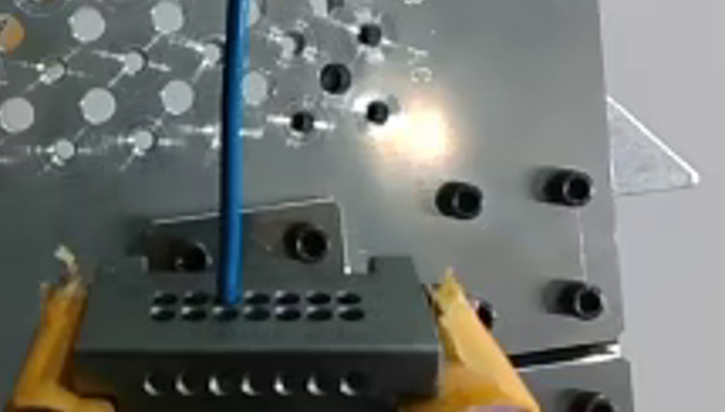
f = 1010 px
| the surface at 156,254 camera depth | 24.6cm. |
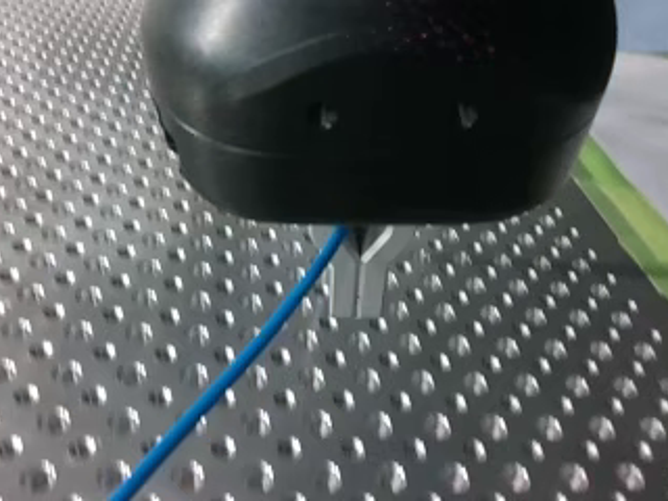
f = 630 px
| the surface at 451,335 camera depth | 25.0cm. |
